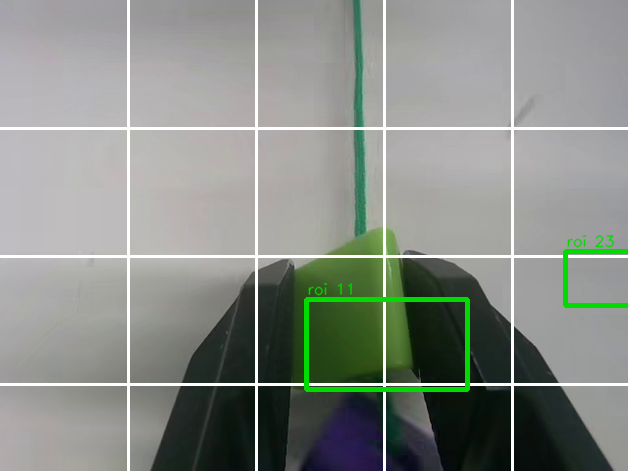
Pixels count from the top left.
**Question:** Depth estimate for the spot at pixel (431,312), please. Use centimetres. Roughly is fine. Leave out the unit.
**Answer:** 7

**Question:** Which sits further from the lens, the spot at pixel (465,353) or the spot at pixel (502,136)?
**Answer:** spot at pixel (502,136)

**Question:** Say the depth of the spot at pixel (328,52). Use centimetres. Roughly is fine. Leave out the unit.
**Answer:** 13

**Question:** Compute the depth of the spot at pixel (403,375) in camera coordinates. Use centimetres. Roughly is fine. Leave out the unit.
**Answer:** 8

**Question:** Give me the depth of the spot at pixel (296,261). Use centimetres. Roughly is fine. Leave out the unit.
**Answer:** 11

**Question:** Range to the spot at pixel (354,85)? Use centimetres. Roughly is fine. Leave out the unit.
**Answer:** 12

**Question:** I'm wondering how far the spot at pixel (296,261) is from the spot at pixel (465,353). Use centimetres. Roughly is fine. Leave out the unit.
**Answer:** 6

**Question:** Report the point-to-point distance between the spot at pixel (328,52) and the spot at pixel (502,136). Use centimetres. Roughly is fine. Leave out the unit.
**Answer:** 6

